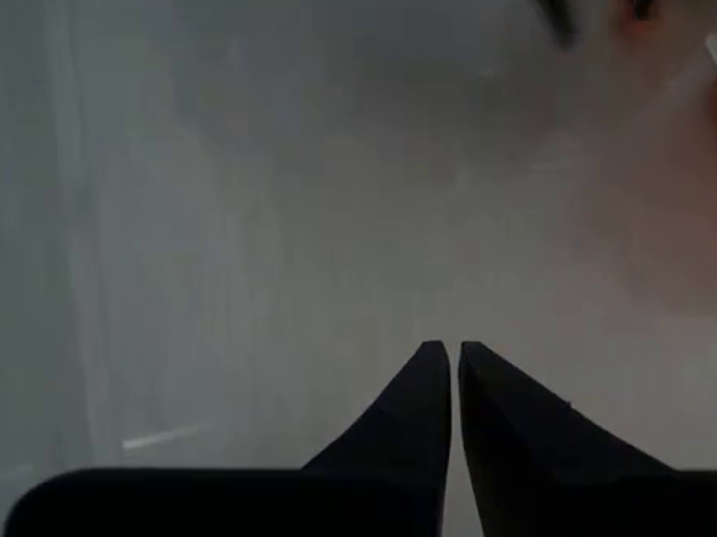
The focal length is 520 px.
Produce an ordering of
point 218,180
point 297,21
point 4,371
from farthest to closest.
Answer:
point 297,21, point 218,180, point 4,371

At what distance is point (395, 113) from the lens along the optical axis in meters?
0.232

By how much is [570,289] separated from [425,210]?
0.228 ft

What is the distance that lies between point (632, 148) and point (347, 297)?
0.534 ft

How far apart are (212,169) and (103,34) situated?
7.6 centimetres

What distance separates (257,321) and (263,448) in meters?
0.044

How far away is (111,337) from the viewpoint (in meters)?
0.183

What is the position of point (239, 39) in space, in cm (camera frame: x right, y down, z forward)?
(-5.1, -10.1, 23.4)

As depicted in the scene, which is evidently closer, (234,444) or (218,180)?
(234,444)

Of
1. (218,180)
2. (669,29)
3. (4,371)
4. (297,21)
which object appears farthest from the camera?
(669,29)

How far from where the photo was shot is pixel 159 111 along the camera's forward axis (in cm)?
21.6

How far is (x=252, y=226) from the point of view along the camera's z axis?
0.204 metres

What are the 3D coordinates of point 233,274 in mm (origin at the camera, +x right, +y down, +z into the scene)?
(-45, 2, 196)

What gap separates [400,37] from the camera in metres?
0.247

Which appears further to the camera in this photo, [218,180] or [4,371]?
[218,180]

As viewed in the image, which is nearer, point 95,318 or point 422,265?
point 95,318

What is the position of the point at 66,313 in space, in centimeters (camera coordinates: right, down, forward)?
(-9.8, 1.5, 18.4)

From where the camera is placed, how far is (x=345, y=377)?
0.188 metres

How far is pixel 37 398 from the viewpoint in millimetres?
174

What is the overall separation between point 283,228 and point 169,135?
59 mm

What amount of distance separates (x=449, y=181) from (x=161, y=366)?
0.439 ft

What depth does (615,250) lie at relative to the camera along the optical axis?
223 millimetres

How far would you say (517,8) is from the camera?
0.266 m
